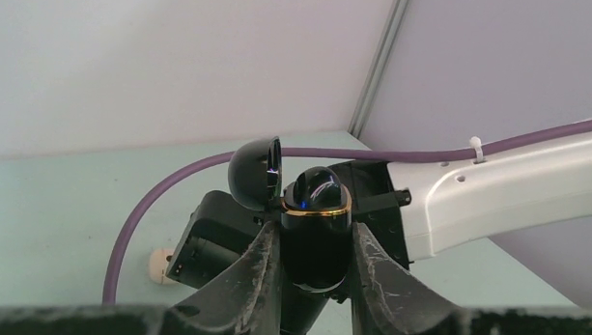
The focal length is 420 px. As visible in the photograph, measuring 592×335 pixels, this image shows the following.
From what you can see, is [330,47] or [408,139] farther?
[408,139]

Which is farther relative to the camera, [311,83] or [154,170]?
[311,83]

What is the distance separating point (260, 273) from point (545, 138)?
0.775 ft

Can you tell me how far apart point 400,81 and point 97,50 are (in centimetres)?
64.4

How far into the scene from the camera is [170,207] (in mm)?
651

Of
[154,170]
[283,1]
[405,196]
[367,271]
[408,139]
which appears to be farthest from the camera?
[408,139]

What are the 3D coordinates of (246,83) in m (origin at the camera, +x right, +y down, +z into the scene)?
(-0.096, -0.166, 0.841)

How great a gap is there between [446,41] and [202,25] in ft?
1.670

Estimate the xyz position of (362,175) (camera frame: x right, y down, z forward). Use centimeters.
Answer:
(4.6, 0.5, 28.1)

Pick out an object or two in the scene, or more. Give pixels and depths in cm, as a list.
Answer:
- glossy black charging case (316, 210): 12.0 cm
- lid (256, 174): 12.0 cm

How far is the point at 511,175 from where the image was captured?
24.3cm

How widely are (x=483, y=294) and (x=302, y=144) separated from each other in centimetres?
49.1

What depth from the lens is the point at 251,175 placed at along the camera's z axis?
0.121 meters

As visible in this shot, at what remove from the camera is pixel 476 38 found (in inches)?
32.66

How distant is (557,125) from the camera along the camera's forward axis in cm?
73.0

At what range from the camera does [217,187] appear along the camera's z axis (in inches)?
28.53

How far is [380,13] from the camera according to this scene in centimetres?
94.5

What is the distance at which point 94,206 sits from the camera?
61.5 cm
